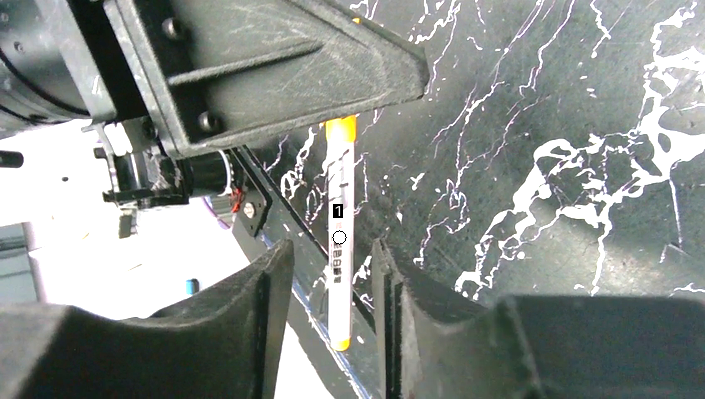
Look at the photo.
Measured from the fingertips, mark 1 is 7 millimeters away.
